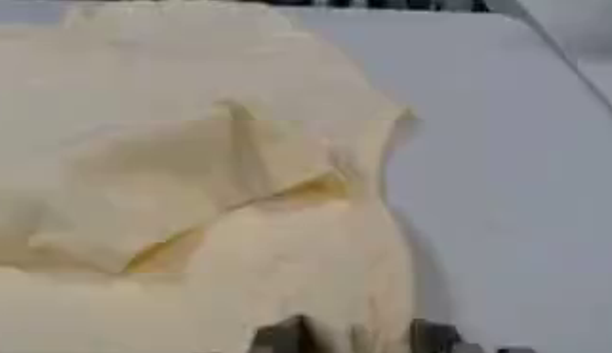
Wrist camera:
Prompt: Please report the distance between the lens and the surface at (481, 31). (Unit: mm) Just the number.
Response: 531

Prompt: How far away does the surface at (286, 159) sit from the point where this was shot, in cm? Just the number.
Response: 31.2

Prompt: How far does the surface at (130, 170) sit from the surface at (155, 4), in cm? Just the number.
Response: 28.9

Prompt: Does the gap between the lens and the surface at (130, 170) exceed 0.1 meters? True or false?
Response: True.

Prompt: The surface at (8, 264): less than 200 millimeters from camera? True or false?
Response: False.

